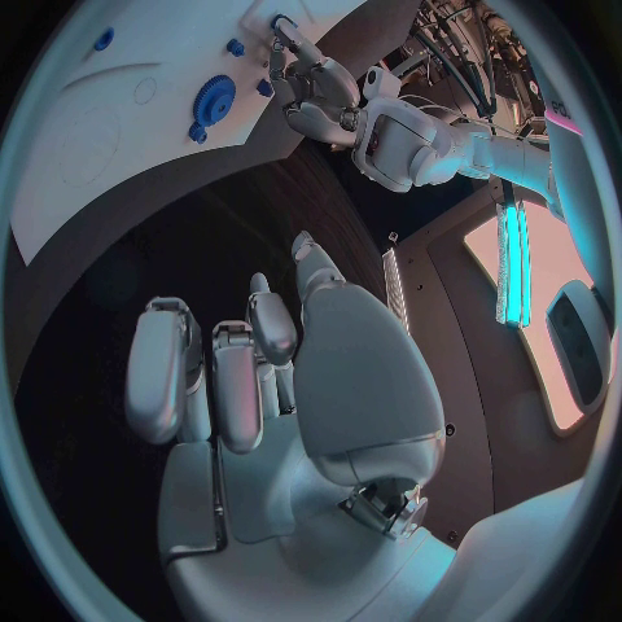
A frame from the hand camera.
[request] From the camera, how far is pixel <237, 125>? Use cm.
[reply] Approximately 22.8 centimeters
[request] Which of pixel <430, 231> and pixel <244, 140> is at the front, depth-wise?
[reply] Pixel <244, 140>
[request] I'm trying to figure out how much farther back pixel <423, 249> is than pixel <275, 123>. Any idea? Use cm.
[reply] Approximately 200.7 centimeters
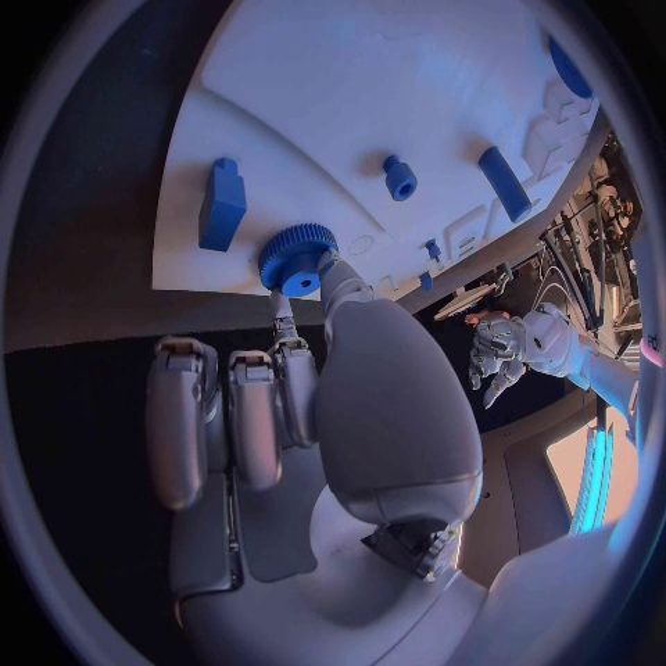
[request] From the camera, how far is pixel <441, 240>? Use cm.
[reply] Approximately 19.4 centimeters
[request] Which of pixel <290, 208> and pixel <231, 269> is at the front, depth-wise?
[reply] Pixel <290, 208>
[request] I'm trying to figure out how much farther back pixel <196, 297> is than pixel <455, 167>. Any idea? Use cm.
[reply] Approximately 5.6 centimeters
